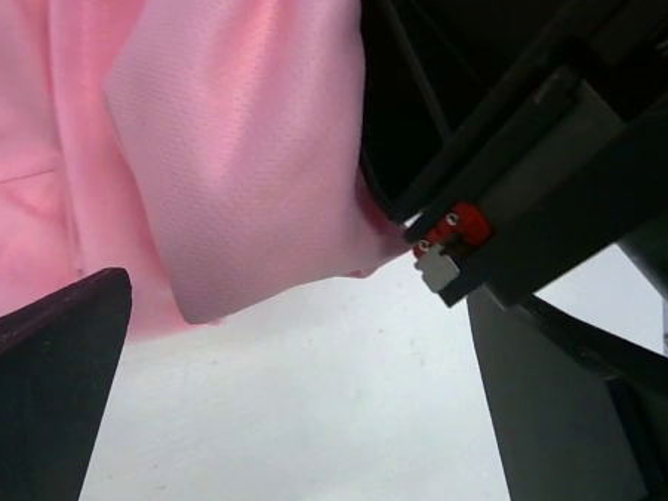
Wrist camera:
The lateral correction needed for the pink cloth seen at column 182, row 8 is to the left.
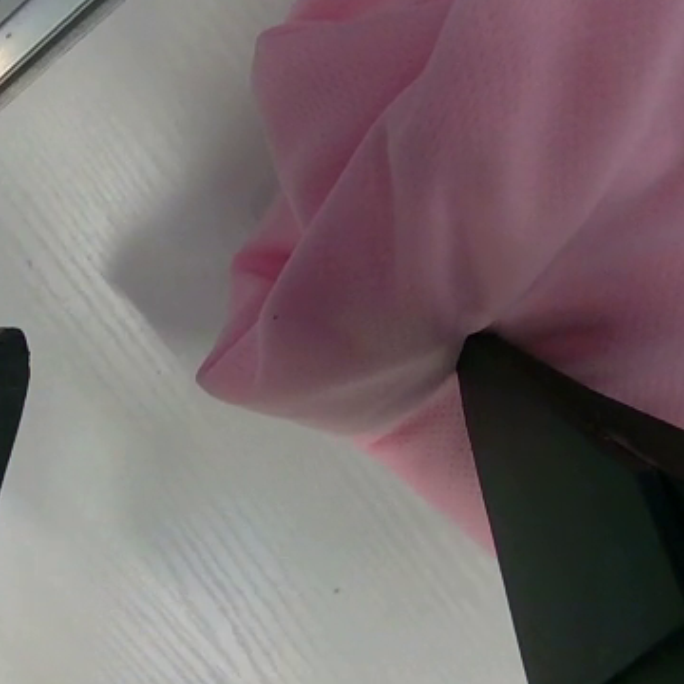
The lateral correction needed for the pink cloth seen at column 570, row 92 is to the right.
